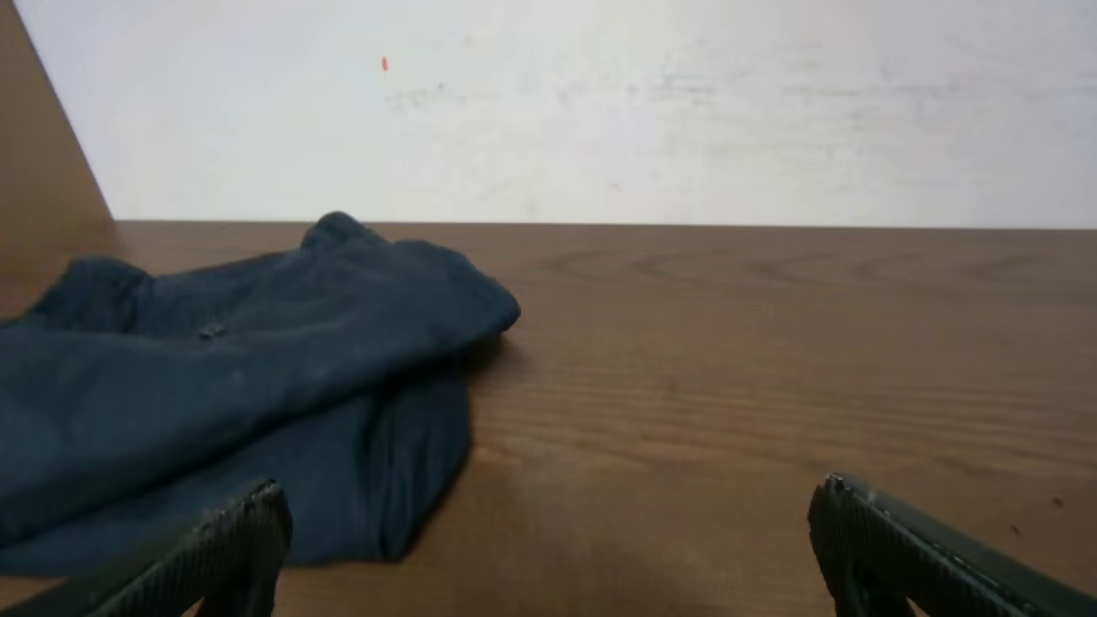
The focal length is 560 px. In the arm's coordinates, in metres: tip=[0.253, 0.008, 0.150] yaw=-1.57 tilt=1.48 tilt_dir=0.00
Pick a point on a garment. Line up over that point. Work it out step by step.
Garment: at (208, 379)
Spot straight below the gripper: below the picture
Error right in the picture ≈ -0.159 m
Error up in the picture ≈ 0.137 m
Picture right, in the arm's axes = (cos(yaw), sin(yaw)) = (cos(-1.57), sin(-1.57)) = (0.001, -1.000)
Picture up, in the arm's axes = (-sin(yaw), cos(yaw)) = (1.000, 0.001)
Move = error right × picture right + error up × picture up = -0.159 × (0.001, -1.000) + 0.137 × (1.000, 0.001) = (0.137, 0.159) m
New position = tip + move = (0.253, 0.008) + (0.137, 0.159) = (0.390, 0.167) m
Length of the move = √(0.137² + 0.159²) = 0.210 m
Lined up already (within 0.02 m)? 0.210 ≥ 0.02, so no
